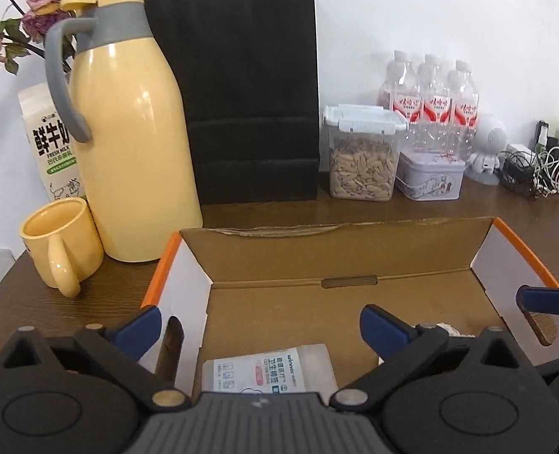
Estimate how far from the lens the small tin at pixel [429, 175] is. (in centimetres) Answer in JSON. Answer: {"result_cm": 43.9}
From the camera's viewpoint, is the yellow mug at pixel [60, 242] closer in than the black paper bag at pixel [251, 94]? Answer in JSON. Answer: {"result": true}
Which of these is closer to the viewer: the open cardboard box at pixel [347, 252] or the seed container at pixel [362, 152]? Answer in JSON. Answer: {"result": "open cardboard box"}
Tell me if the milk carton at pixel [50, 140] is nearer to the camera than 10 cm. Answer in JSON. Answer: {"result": false}
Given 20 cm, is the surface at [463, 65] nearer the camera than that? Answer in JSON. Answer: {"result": false}
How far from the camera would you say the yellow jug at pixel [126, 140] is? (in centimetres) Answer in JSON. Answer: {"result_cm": 27.6}
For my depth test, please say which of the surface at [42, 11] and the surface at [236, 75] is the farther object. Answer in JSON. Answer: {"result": "surface at [236, 75]"}
